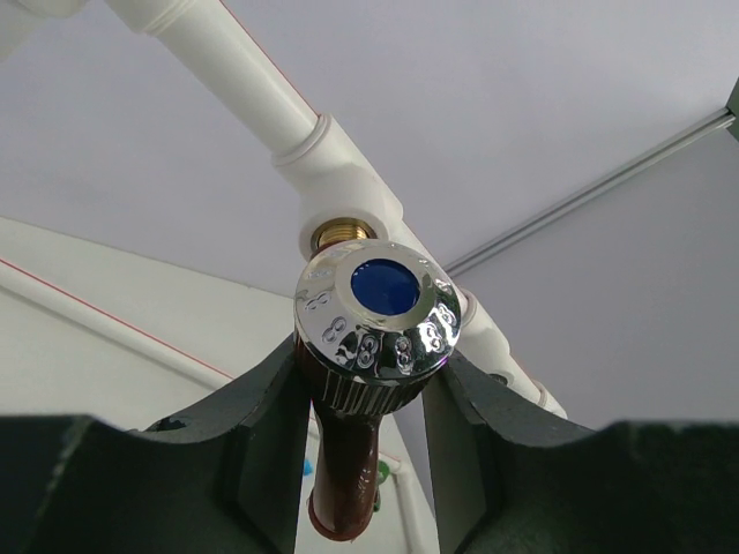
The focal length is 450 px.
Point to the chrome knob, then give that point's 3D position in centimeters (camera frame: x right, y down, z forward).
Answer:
[378,317], at (0.1, 0.8, 10.3)

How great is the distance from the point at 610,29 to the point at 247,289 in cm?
68.4

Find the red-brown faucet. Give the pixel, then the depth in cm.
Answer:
(344, 468), 12.9 cm

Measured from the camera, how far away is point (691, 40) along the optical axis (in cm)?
68.6

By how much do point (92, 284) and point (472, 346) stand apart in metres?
0.47

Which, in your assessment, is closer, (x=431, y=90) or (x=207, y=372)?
(x=431, y=90)

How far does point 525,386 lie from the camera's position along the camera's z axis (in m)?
0.37

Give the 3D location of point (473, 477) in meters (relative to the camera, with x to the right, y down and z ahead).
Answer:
(0.015, 0.028, 0.066)

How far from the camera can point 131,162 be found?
483 millimetres

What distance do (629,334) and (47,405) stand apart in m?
0.99

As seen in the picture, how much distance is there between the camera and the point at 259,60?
193 millimetres

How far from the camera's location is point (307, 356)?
0.10 meters

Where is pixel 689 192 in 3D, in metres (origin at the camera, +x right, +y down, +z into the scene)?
(0.668, -0.193, 0.942)

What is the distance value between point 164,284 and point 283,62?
365 millimetres

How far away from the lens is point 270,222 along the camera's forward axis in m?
0.68

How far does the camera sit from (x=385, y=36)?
18.35 inches

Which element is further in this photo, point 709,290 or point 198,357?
point 709,290

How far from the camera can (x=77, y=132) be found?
0.43 m

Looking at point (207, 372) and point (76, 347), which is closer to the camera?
point (76, 347)
